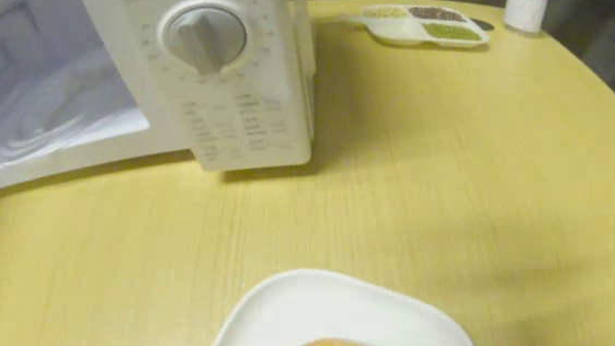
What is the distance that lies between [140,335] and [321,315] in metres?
0.115

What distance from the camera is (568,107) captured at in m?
0.276

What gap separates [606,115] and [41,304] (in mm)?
568

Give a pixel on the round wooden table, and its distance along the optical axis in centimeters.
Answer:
(507, 177), 22.0 centimeters

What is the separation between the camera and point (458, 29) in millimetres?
382

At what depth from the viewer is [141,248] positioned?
0.222 metres

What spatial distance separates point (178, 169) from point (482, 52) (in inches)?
14.03

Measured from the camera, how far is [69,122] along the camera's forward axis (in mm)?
289

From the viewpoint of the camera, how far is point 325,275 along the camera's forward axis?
0.181 metres

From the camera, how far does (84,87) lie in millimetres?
331

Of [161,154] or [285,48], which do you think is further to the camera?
[161,154]

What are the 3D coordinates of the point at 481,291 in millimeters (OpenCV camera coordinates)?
(97, 70, 165)

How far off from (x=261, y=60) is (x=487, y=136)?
7.29 inches

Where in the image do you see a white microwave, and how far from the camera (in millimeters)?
(200, 35), 147 millimeters

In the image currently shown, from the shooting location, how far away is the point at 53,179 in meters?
0.307

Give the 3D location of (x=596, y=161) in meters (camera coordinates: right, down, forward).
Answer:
(0.242, -0.030, 0.223)

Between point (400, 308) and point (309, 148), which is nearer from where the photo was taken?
point (400, 308)

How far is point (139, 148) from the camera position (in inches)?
10.26

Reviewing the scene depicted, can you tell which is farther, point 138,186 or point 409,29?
point 409,29

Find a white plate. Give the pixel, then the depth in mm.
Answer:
[333,308], 167 mm
